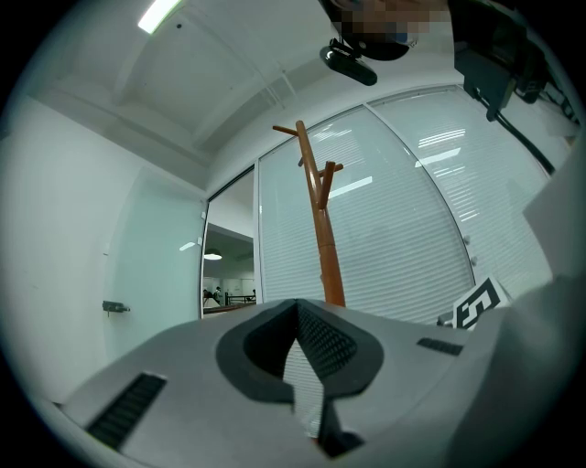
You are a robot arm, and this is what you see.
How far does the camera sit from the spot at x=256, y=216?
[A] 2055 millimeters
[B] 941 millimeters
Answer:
B
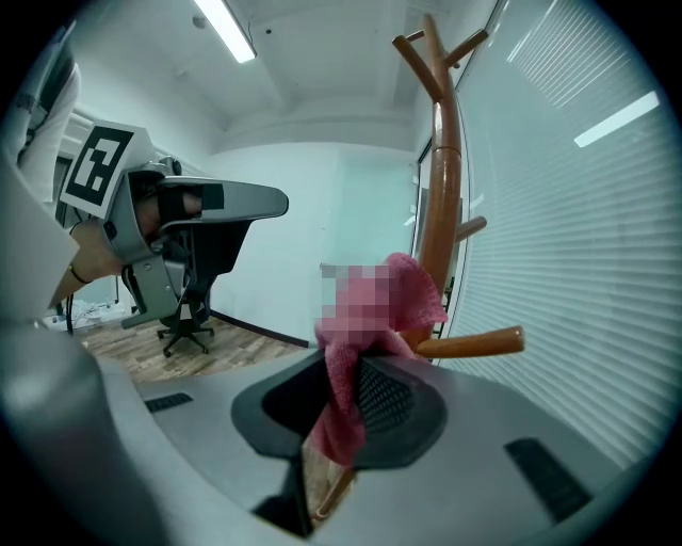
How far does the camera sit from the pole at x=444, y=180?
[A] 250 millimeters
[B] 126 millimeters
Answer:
B
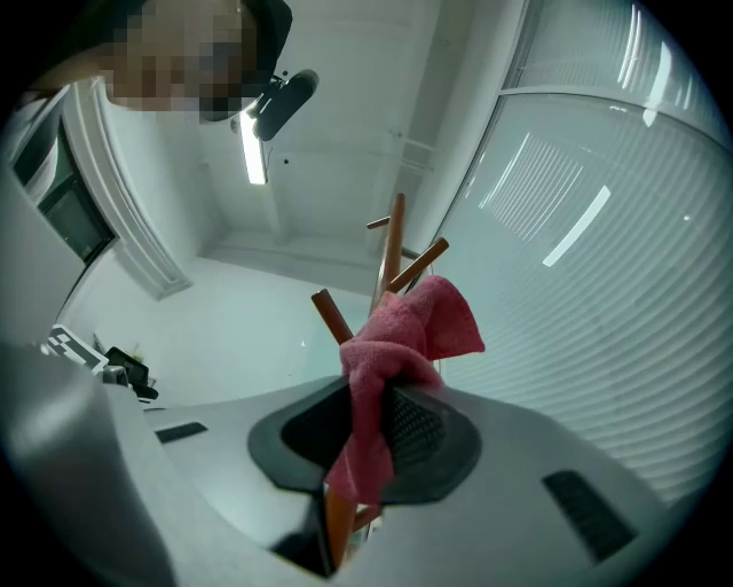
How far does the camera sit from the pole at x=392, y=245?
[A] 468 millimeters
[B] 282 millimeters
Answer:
B
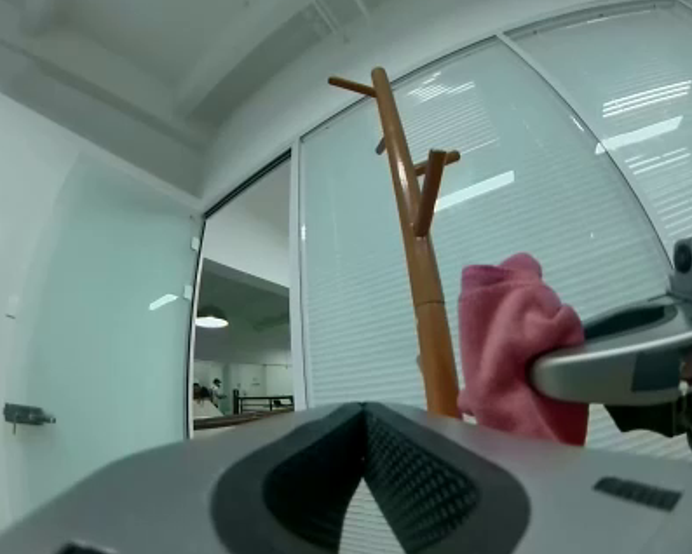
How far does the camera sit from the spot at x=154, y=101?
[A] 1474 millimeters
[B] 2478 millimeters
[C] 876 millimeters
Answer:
A
